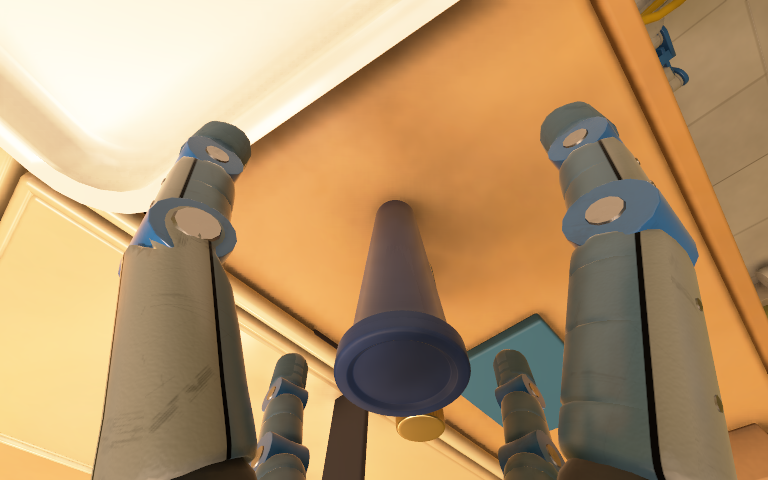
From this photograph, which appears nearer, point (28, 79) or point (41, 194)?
point (28, 79)

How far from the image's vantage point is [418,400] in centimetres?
11.7

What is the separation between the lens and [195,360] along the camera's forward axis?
4.5 centimetres

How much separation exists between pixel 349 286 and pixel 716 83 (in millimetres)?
1450

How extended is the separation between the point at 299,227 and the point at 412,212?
91 millimetres

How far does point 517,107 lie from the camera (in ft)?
0.62

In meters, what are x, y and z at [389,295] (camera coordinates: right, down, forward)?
(0.002, 0.022, 0.118)

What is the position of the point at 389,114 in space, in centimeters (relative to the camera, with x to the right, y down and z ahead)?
(0.4, -8.2, 19.3)

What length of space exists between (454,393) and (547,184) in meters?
0.17

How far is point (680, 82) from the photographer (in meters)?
0.76

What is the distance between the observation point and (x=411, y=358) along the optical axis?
10.5cm

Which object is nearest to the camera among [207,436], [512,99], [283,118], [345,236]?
[207,436]

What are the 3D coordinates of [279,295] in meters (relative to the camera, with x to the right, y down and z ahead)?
(-0.096, 0.051, 0.270)

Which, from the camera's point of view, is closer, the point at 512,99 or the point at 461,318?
the point at 512,99

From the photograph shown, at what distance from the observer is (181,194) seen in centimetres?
6.8

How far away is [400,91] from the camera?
18.7 cm

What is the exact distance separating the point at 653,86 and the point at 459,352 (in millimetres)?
212

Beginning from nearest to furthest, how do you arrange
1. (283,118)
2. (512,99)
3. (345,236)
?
(283,118) < (512,99) < (345,236)

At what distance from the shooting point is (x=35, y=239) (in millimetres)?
224

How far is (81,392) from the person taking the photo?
12.49 inches

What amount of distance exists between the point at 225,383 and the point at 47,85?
258 millimetres

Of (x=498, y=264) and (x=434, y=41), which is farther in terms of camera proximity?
(x=498, y=264)
